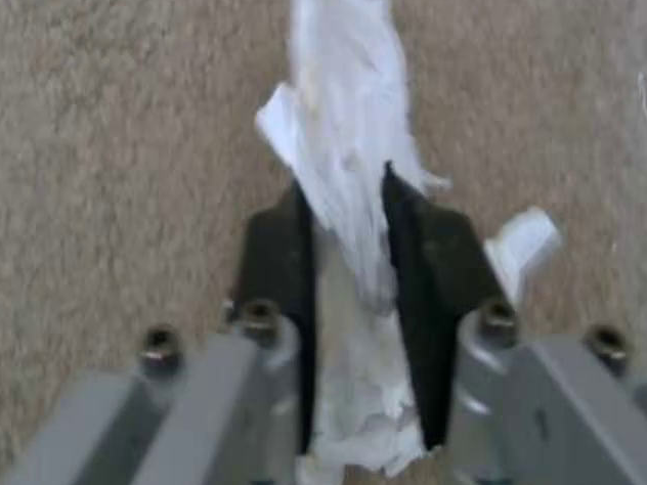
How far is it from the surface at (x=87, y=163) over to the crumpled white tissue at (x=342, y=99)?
3 in
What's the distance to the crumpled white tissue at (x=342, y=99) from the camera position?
5 in
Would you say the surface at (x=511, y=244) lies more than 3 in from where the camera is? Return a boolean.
True
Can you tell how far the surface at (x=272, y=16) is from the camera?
6 in
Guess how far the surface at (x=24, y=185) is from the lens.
6 in
